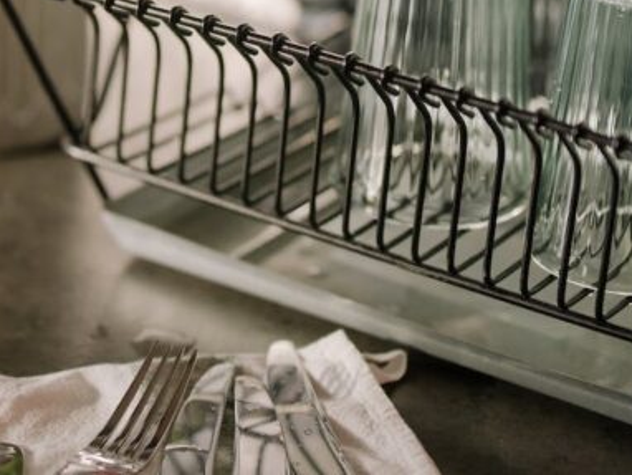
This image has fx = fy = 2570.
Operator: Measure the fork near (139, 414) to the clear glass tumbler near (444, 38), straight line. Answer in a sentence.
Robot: They're about 18.3 cm apart.
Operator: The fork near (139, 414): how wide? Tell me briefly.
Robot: Approximately 2.0 cm.
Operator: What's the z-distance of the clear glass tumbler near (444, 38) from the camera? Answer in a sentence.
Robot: It's roughly 97.0 cm from the lens.
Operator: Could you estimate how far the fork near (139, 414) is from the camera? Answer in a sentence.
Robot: That's 91.1 cm.
